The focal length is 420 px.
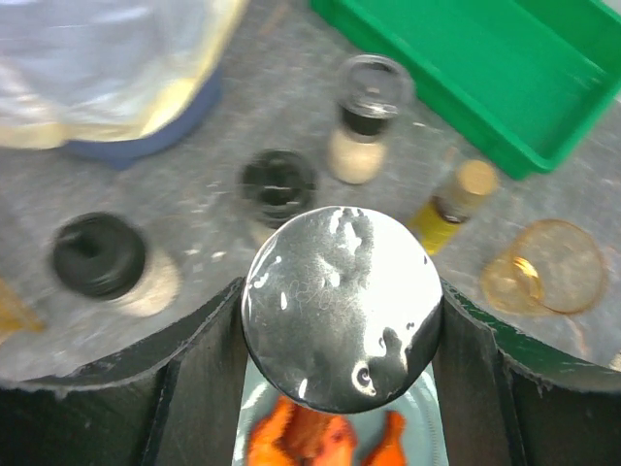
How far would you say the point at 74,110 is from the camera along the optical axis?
0.989ft

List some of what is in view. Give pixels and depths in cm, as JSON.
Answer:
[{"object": "jar", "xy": [342, 291], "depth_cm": 12.1}]

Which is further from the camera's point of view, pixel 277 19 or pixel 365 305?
pixel 277 19

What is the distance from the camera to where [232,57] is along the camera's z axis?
497mm

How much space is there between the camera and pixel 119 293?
316 mm

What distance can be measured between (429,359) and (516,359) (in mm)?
49

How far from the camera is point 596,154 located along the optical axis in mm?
475

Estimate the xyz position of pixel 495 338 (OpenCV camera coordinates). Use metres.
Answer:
(0.039, 0.022, 0.085)

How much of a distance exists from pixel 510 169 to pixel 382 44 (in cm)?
20.0

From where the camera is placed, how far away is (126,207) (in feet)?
1.43

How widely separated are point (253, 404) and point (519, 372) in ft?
1.15

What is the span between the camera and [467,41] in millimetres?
518

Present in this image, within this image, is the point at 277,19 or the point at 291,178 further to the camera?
the point at 277,19

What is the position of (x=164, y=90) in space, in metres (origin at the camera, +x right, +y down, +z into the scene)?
(-0.113, -0.111, 0.334)

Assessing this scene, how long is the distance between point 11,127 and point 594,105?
1.800 feet

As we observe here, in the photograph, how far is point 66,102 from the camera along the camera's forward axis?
293 millimetres

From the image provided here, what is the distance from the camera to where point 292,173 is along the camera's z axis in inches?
12.97

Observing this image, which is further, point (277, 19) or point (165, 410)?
point (277, 19)
